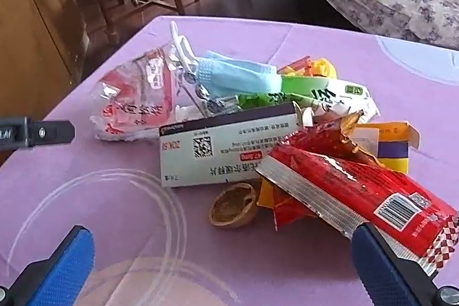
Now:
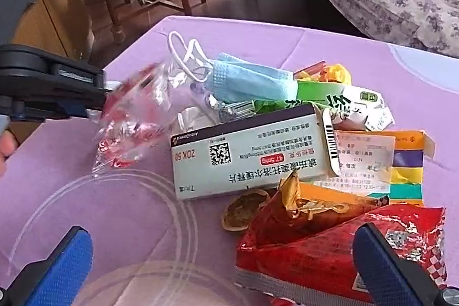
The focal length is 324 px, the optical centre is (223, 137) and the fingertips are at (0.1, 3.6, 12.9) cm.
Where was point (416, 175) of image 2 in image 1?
[402, 166]
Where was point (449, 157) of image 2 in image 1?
[435, 147]
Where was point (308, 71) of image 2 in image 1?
[293, 66]
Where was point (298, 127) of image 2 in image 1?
[278, 126]
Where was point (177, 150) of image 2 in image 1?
[164, 140]
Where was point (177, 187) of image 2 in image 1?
[163, 177]
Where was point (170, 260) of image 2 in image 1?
[160, 256]
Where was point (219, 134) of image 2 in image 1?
[202, 127]
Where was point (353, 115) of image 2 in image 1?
[337, 106]
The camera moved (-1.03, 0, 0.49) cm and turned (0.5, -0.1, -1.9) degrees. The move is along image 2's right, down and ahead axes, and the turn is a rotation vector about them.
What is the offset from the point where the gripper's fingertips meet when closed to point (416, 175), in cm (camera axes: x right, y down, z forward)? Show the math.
In image 1: (402, 166)
Lens distortion: too large to triangulate
Estimated depth ≈ 19.0 cm
Right of the camera ≈ 13.1 cm
Down from the camera ≈ 2.5 cm
From the fingertips = (right, down, depth) - fingertips = (13.1, 2.5, 19.0) - (0.1, 3.6, 12.9) = (13.0, -1.1, 6.1) cm
Between the fingers? no
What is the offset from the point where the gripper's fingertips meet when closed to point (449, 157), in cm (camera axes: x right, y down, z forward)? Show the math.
In image 1: (435, 147)
Lens distortion: too large to triangulate
Estimated depth ≈ 21.2 cm
Right of the camera ≈ 18.1 cm
Down from the camera ≈ 1.5 cm
From the fingertips = (right, down, depth) - fingertips = (18.1, 1.5, 21.2) - (0.1, 3.6, 12.9) = (18.0, -2.1, 8.3) cm
Between the fingers? no
